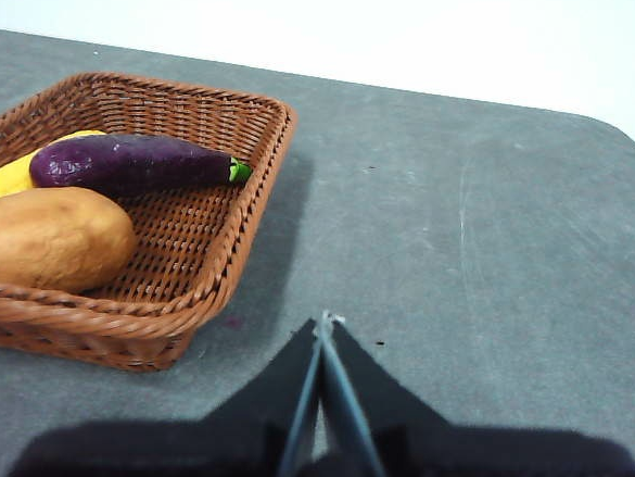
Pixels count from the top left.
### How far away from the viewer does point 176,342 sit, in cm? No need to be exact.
about 23 centimeters

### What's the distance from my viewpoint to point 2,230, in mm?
about 224 millimeters

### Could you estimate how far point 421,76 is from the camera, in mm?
about 700 millimeters

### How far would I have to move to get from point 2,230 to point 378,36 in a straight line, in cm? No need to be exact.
about 57 centimeters

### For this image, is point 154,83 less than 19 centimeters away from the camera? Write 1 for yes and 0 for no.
0

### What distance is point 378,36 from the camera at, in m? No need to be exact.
about 0.67 meters

